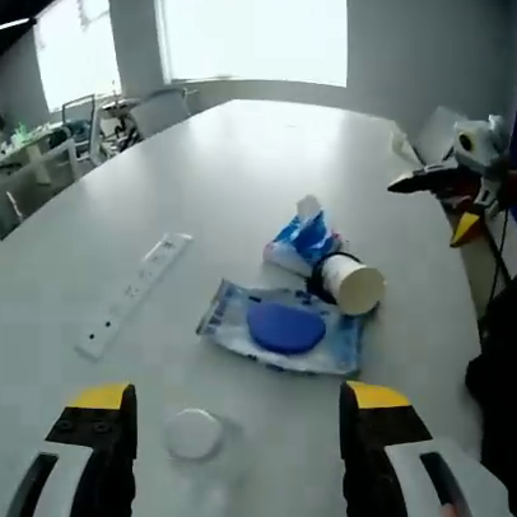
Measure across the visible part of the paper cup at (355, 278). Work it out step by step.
True size: about 6.6 cm
Edge pixels: (332, 297), (371, 267)
Apparent size = sqrt((371 - 332)^2 + (297 - 267)^2) = 49 px
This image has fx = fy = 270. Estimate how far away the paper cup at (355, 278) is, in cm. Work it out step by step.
Depth = focal length * true size / apparent size = 270 * 6.6 / 49 = 36.4 cm
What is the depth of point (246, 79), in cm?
217.2
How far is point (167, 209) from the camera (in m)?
0.642
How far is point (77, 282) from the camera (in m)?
0.481
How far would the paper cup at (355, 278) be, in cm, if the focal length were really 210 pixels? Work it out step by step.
Depth = focal length * true size / apparent size = 210 * 6.6 / 49 = 28.3 cm
